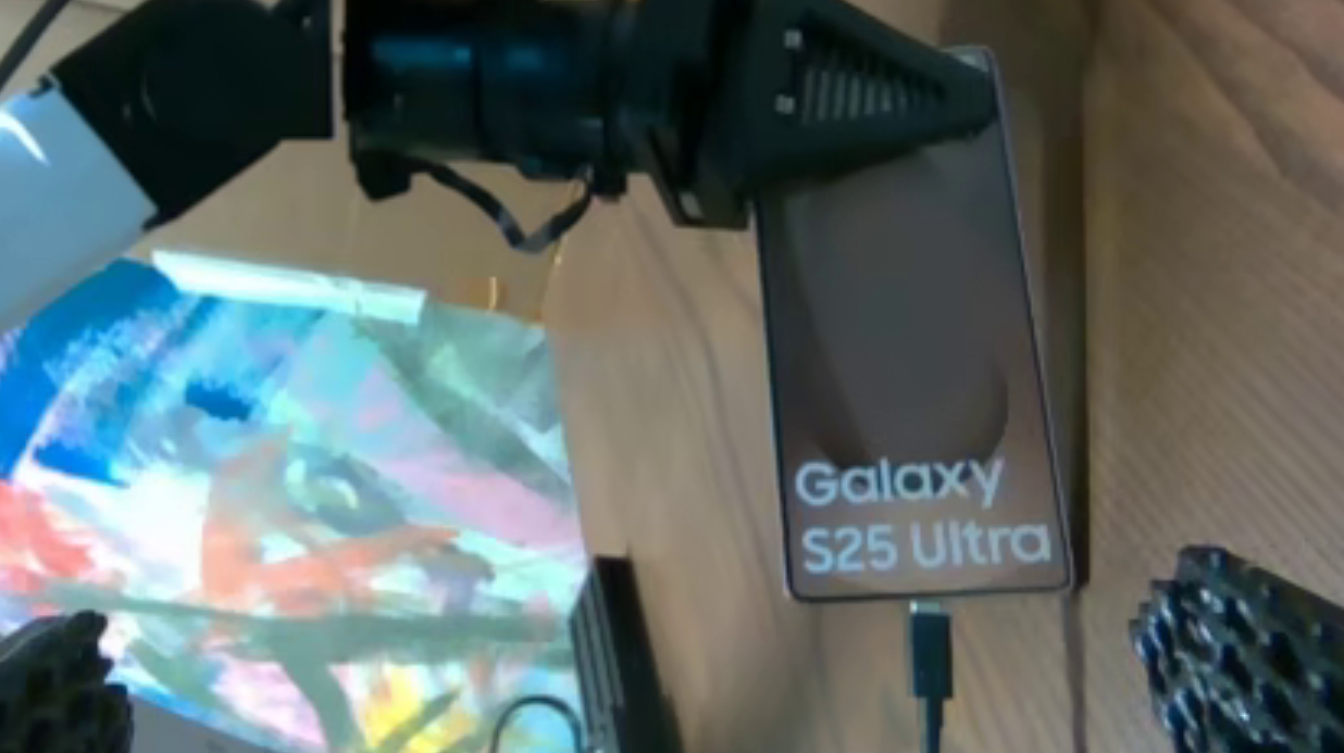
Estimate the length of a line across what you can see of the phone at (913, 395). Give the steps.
Physical size ≈ 12.3 cm
Edge pixels: (892, 160), (932, 595)
Apparent size = √((932 − 892)² + (595 − 160)²) = 437 px
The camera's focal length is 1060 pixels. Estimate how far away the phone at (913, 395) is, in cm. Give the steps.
Distance from the camera = focal length × physical size ÷ apparent size = 1060 × 12.3 ÷ 437 = 29.8 cm
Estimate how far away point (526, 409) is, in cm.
104.6
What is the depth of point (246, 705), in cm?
124.6
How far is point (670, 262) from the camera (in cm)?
64.2
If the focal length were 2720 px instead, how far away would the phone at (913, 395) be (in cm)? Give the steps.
Distance from the camera = focal length × physical size ÷ apparent size = 2720 × 12.3 ÷ 437 = 76.6 cm
